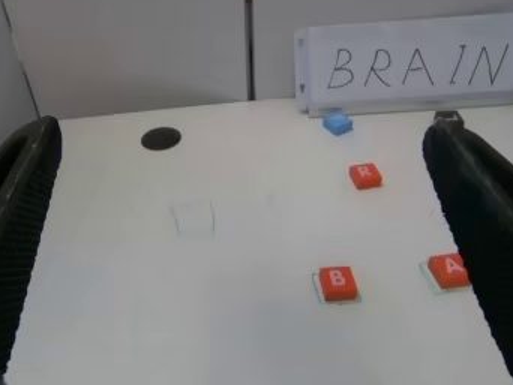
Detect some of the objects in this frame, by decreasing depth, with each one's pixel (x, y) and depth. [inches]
1. blue block: [336, 123], 26.4 in
2. red letter block: [366, 176], 22.8 in
3. red letter block: [449, 270], 18.1 in
4. red letter block: [338, 283], 18.1 in

